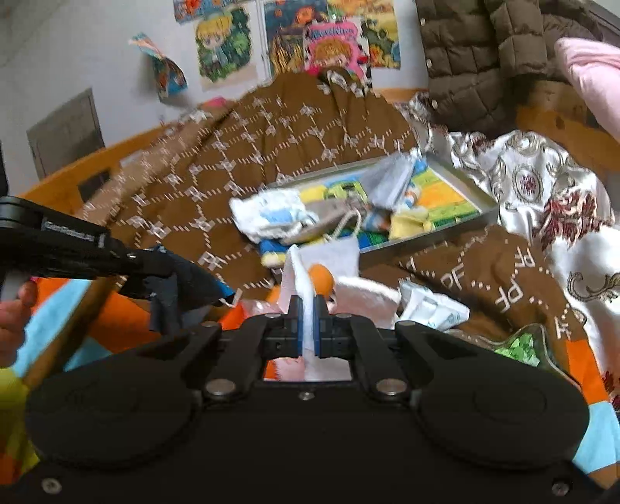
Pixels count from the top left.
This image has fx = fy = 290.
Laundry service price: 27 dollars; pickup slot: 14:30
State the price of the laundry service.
27 dollars
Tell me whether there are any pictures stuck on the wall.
Yes, there are several.
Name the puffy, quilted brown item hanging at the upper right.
It looks like a padded winter jacket.
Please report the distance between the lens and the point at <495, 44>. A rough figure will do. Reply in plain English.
In this image, the depth of the point at <495, 44> is roughly 49 centimetres.
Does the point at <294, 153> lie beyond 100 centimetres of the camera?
No.
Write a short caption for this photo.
A gripper reaches toward a jumble of cloths and a colourful tray on a bed with a brown patterned cover.
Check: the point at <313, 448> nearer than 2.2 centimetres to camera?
No.
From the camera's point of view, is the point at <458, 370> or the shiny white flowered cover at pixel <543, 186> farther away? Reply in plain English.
When the shiny white flowered cover at pixel <543, 186> and the point at <458, 370> are compared by camera distance, the farther is the shiny white flowered cover at pixel <543, 186>.
